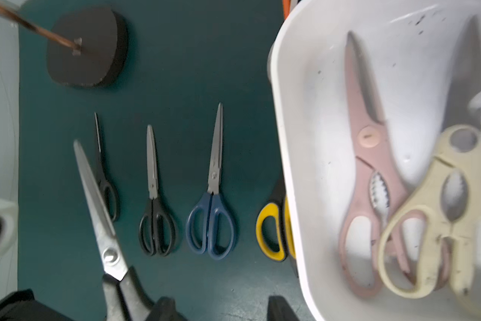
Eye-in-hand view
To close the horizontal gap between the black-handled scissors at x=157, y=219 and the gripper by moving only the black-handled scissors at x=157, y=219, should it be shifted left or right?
Right
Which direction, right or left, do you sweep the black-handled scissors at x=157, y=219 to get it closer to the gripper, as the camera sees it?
Right
